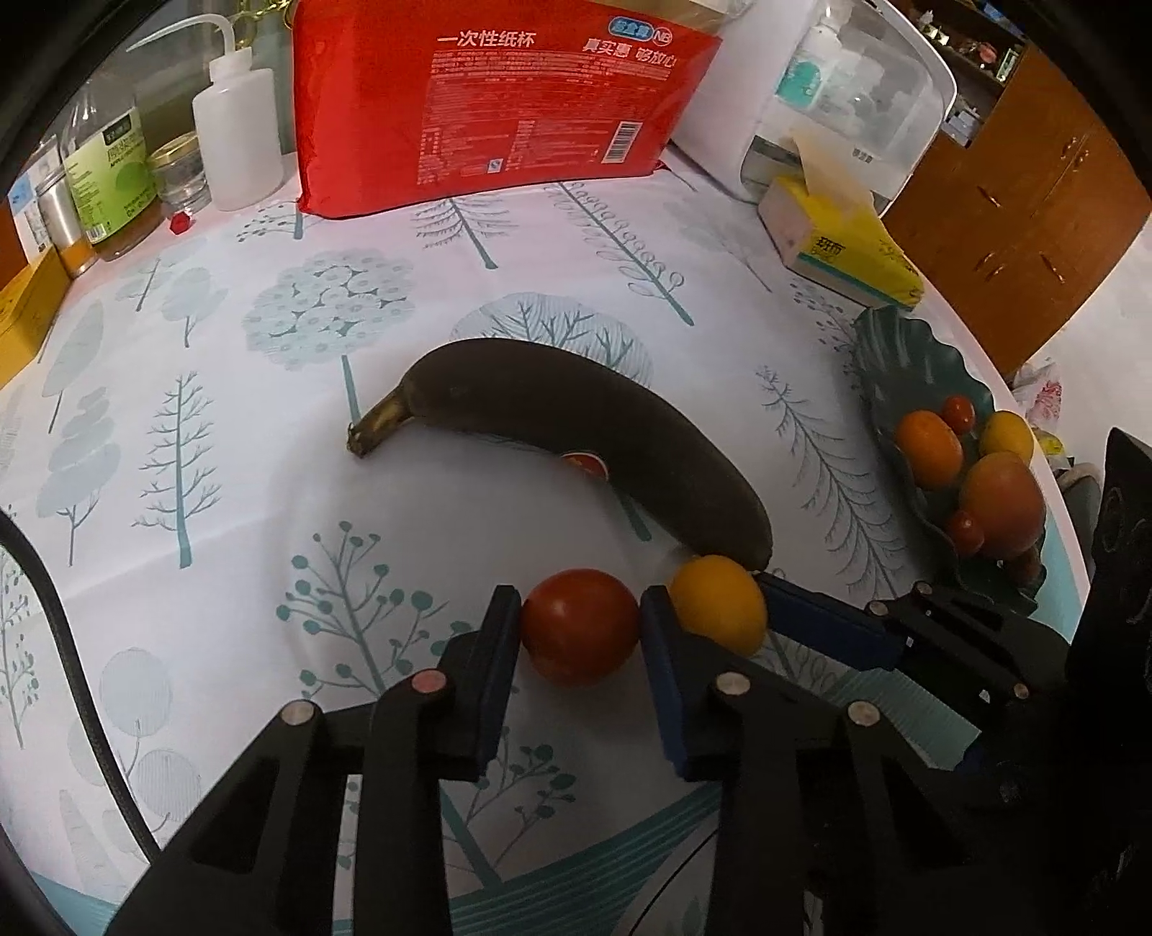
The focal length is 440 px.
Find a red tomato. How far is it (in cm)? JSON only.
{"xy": [582, 615], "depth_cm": 10.9}
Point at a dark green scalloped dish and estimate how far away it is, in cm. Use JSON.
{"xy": [906, 369], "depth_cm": 24.9}
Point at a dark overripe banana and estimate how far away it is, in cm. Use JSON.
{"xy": [558, 401], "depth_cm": 14.0}
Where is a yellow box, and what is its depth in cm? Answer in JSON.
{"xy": [846, 251], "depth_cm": 24.7}
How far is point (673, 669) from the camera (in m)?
0.084
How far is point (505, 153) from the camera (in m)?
0.215
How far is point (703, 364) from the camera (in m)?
0.202
